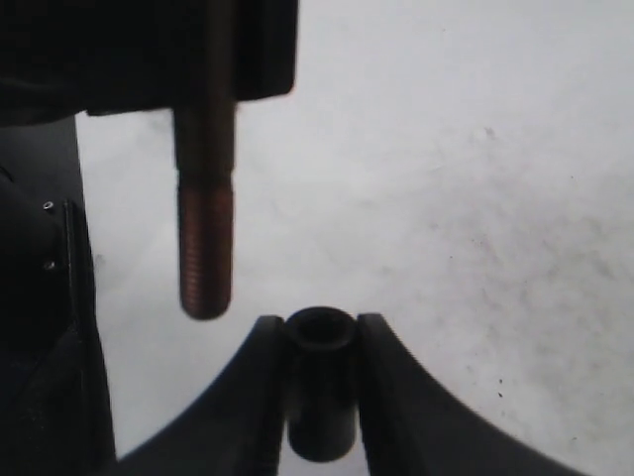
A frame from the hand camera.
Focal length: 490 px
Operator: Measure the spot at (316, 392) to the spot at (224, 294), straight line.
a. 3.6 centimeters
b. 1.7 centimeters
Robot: a
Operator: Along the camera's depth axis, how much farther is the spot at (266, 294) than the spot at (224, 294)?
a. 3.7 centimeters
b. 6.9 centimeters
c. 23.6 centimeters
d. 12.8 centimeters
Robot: c
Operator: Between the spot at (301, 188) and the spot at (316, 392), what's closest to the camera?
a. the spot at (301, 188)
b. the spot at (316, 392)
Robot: b
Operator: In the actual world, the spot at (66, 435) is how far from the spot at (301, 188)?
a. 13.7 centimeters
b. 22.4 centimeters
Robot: b
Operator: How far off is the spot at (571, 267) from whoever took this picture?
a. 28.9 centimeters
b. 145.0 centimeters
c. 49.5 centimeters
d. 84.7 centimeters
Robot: a
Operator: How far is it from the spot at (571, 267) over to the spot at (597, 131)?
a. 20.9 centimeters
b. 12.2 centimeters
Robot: b
